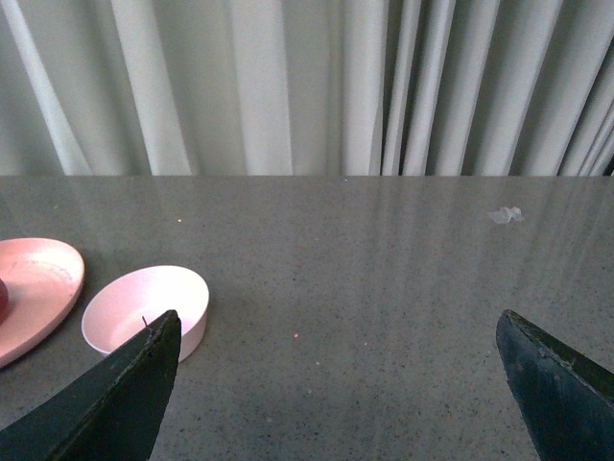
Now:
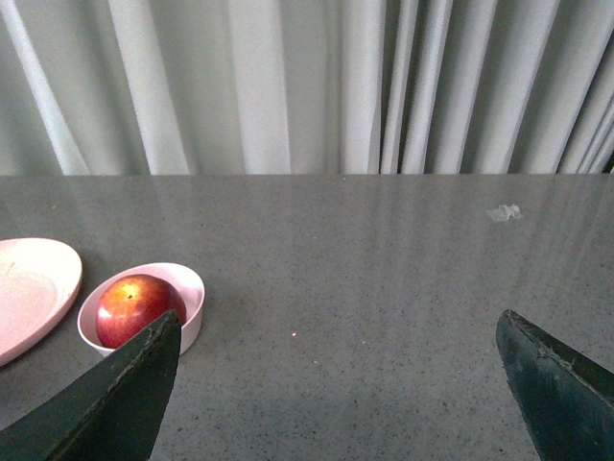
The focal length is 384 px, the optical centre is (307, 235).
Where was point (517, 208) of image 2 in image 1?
[518, 211]
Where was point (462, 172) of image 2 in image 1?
[464, 174]
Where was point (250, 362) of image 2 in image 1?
[253, 363]
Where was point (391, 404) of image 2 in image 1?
[393, 406]
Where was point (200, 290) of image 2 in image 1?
[204, 293]
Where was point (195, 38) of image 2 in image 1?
[197, 39]
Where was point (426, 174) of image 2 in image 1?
[427, 176]
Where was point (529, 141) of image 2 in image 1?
[530, 144]
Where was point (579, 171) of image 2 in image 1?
[580, 174]
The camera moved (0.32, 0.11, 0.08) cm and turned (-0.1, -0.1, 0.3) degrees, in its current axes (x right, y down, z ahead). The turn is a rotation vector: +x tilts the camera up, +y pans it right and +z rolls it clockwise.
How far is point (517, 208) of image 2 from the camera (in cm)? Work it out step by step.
Match in image 1: (518, 211)
Lens distortion: small
With the camera's turn undone = (518, 211) rotated by (0.1, 0.1, -0.3) degrees = (519, 209)
Shift in x = 519 − 517 = 2 px, too small to triangulate
Depth by eye ≈ 61.5 cm
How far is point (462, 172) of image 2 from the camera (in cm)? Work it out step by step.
Match in image 1: (464, 174)
Lens distortion: small
With the camera's turn undone = (464, 174) rotated by (0.1, 0.1, -0.3) degrees = (465, 172)
Shift in x = 465 − 462 = 3 px, too small to triangulate
Depth by eye ≈ 73.8 cm
